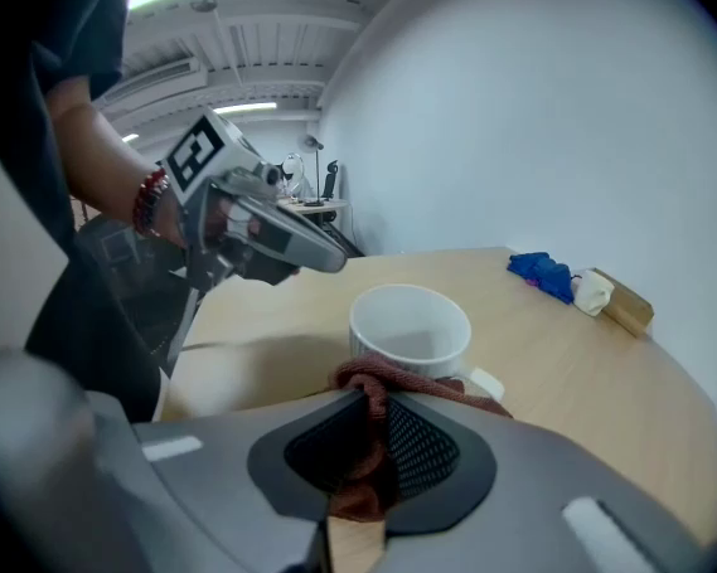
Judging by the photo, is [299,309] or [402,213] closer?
[299,309]

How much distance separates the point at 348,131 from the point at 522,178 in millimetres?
2483

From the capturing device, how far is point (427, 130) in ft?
3.244

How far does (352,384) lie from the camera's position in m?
0.099

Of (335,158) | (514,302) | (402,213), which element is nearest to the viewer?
(514,302)

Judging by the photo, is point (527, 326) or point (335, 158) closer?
point (527, 326)

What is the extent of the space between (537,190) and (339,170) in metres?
2.820

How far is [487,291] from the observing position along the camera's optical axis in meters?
0.356

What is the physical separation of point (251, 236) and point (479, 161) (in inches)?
41.21

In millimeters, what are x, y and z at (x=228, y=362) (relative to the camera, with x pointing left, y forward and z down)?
(161, 202, 90)

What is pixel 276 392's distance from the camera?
0.572 feet

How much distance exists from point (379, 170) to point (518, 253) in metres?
1.501

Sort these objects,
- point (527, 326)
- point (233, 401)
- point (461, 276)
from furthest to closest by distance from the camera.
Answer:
point (461, 276) > point (527, 326) > point (233, 401)

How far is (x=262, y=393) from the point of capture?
0.171 meters

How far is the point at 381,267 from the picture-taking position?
43.6cm

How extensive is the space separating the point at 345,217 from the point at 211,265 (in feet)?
9.159

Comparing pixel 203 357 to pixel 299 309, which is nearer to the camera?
pixel 203 357

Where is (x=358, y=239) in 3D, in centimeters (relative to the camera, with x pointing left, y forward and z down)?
(0.4, 245.4, -60.9)

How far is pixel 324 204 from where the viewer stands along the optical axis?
4.819 ft

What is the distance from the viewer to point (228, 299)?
12.52 inches

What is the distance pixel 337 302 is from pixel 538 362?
1.060 feet

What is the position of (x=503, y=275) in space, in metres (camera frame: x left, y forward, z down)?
(-0.390, 0.432, -0.034)

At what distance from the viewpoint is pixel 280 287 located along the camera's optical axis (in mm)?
353
